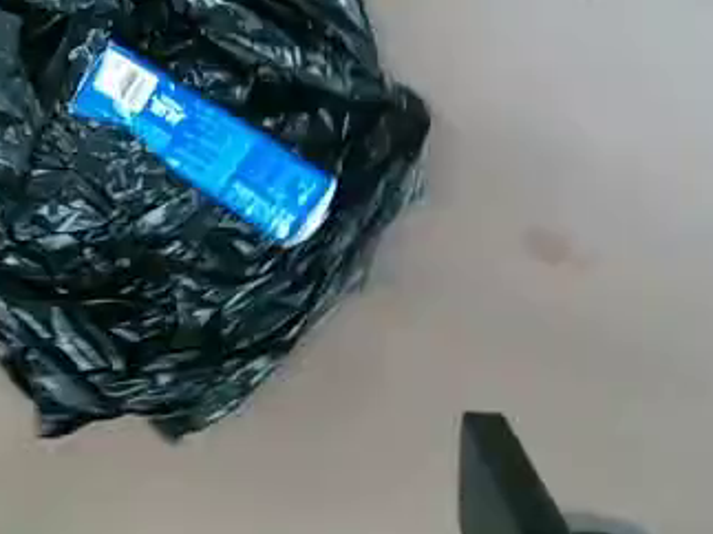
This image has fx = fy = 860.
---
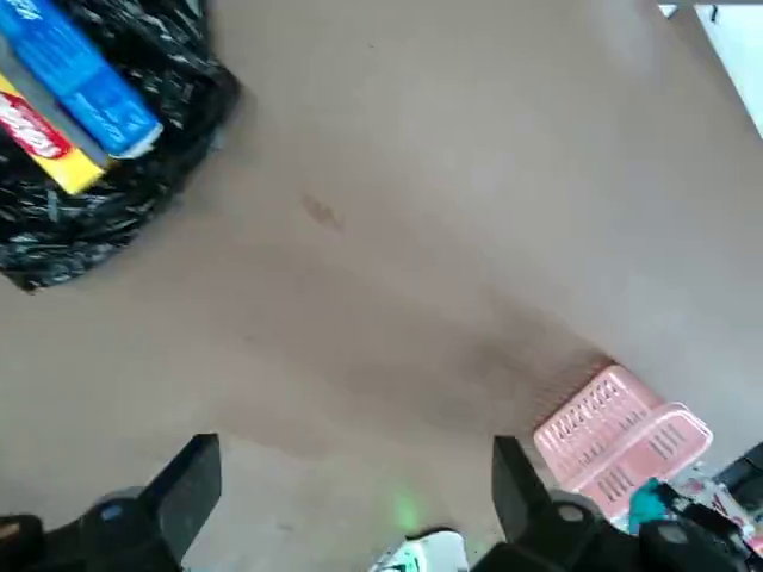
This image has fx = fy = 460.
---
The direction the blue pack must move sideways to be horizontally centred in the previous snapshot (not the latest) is right.
